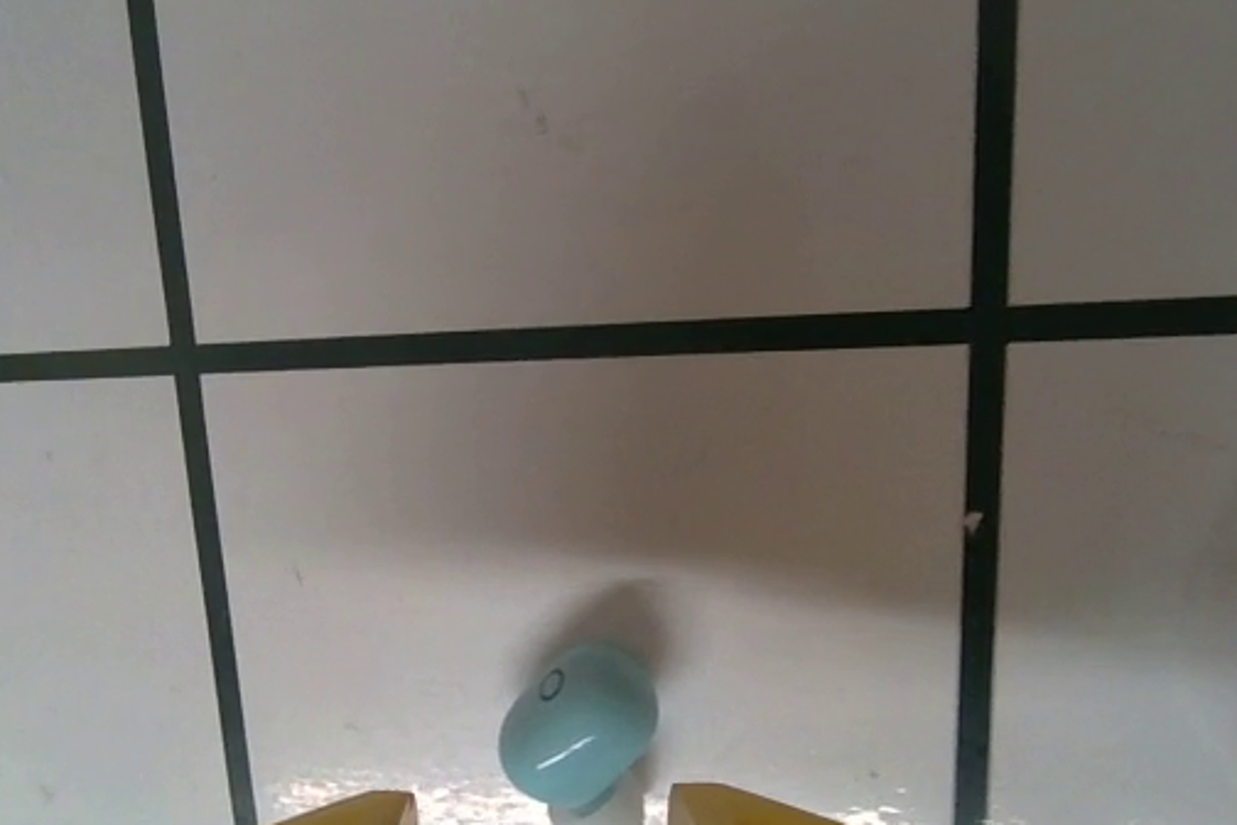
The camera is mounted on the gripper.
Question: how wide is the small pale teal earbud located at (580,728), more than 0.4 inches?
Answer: yes

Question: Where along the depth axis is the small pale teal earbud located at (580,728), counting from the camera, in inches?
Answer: 4.5 inches

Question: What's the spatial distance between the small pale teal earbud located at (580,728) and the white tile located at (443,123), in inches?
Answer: 2.9 inches

